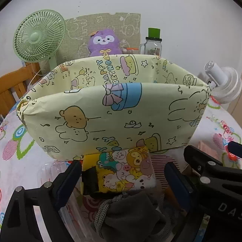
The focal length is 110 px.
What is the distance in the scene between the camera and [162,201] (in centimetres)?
8.9

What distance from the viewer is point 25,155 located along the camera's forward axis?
14.4cm

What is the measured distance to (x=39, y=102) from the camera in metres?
0.07

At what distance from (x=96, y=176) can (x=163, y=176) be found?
8.0 cm

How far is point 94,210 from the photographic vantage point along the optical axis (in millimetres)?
94

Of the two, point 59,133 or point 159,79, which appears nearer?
point 59,133

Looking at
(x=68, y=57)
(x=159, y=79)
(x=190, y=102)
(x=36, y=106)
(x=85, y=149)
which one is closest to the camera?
(x=36, y=106)

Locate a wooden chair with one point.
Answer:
[0, 95]

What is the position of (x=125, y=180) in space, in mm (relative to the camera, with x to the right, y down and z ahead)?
(4, 54, 95)

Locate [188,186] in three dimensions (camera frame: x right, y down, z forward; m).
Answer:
(0.045, 0.042, 0.057)

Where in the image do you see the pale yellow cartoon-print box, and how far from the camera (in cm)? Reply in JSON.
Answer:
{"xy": [114, 119], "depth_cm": 9.3}

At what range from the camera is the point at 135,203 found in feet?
0.23

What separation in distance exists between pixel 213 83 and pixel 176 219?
75.6 centimetres

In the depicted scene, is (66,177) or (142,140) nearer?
(66,177)

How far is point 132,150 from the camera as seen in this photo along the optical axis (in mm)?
118

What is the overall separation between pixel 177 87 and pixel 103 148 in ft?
0.31

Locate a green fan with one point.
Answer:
(39, 39)

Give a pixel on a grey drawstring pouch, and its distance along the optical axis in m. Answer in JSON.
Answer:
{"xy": [130, 214], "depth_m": 0.063}

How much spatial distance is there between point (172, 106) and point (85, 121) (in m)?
0.07

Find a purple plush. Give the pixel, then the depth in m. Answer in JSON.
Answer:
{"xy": [104, 43], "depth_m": 0.395}

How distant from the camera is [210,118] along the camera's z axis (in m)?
0.20

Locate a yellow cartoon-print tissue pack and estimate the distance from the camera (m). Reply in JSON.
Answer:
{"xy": [121, 170], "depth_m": 0.103}

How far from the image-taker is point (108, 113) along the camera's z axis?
87 millimetres
